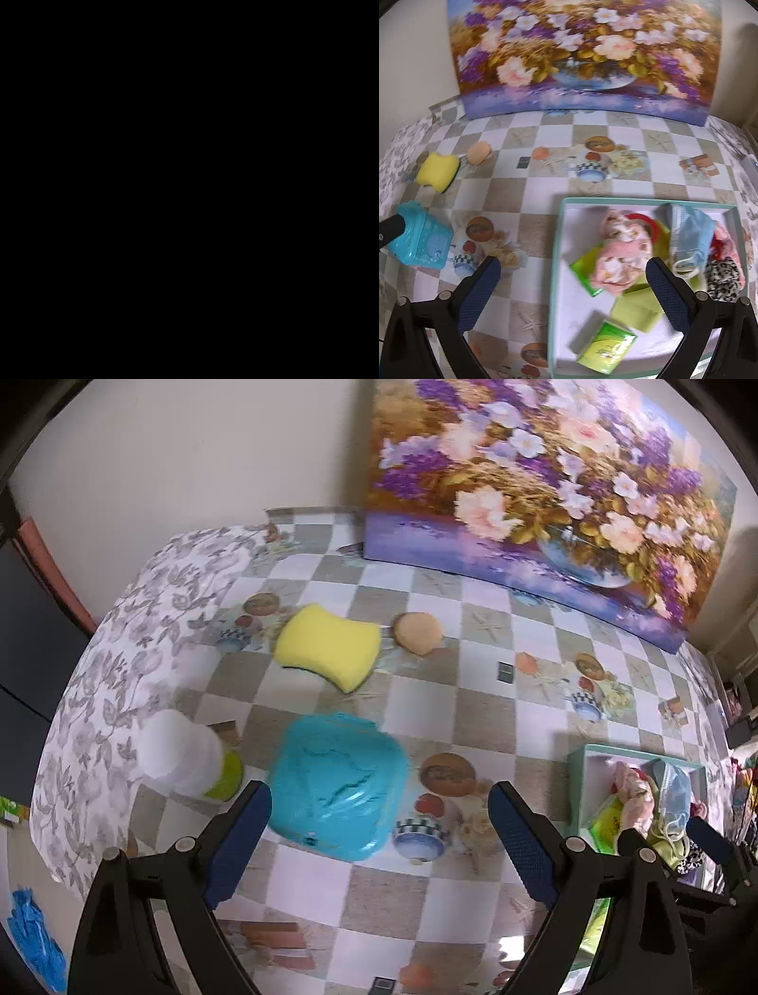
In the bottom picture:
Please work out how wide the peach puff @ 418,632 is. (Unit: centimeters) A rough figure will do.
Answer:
5 cm
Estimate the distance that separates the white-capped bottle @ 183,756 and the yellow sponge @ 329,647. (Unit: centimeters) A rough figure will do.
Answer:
17 cm
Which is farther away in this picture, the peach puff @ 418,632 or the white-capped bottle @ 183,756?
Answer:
the peach puff
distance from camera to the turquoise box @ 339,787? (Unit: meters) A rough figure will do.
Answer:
0.16 m
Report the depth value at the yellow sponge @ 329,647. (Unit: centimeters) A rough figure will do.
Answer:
27 cm
